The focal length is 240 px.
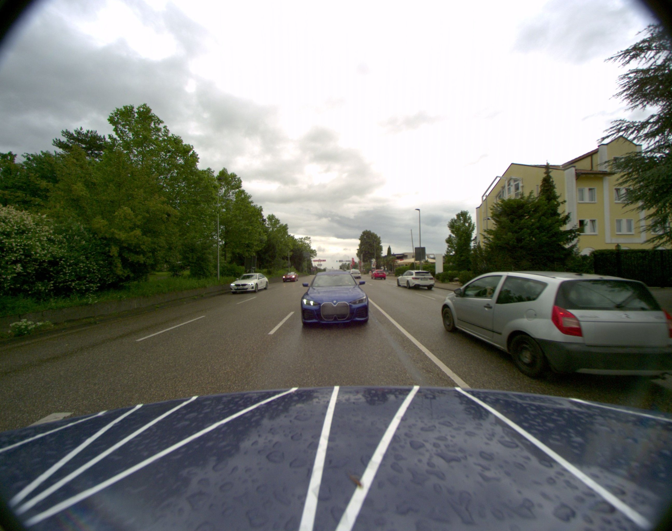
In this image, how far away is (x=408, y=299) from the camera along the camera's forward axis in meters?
12.5

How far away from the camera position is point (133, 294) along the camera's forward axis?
10728 mm

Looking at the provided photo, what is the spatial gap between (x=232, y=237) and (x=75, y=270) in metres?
15.3

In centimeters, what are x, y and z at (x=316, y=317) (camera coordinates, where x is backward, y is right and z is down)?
(-583, -51, 121)

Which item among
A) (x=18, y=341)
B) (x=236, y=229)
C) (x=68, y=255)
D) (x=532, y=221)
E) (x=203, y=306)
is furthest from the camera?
(x=236, y=229)

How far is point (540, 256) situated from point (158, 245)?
2024 centimetres

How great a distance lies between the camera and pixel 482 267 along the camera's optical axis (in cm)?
1585

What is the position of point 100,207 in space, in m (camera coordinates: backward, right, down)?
(-11.24, -11.28, -2.90)

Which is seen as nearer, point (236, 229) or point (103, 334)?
point (103, 334)

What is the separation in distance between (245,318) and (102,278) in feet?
19.4

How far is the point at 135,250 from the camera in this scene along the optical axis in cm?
1002

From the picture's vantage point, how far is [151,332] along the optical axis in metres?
7.01

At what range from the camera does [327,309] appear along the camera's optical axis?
5.79 m

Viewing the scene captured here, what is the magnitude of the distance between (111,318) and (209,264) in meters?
8.84

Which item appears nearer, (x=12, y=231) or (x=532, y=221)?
(x=12, y=231)

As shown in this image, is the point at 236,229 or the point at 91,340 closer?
the point at 91,340

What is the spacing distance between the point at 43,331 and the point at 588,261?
24839 mm

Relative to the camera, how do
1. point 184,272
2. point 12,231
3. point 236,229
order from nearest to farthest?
point 12,231, point 184,272, point 236,229

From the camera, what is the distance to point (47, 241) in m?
7.98

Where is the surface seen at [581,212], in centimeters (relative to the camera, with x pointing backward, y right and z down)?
(-2338, 2420, -549)

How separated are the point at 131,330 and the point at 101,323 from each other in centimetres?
213

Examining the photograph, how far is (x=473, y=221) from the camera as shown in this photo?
134 ft

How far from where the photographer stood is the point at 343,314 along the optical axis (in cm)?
607
